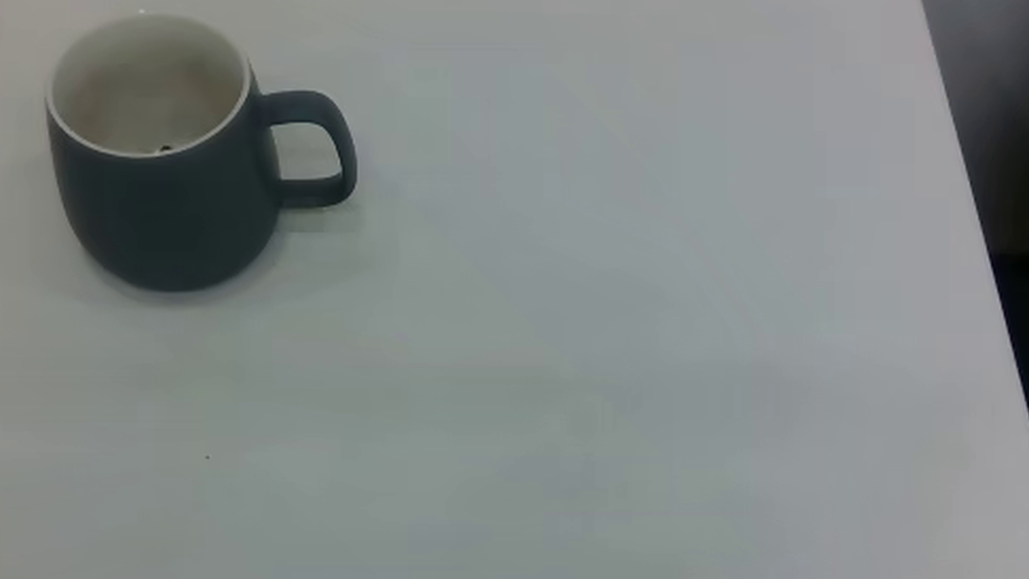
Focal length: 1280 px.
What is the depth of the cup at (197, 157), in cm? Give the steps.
Real size ≈ 11.2 cm
Opposite edges: (105, 24), (261, 250)
Apparent size = √((261 − 105)² + (250 − 24)²) = 275 px
Distance from the camera = focal length × real size / apparent size = 1280 × 11.2 / 275 = 52.1 cm
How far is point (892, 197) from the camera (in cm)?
60.6
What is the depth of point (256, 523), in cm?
51.8
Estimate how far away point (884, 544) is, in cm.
51.7
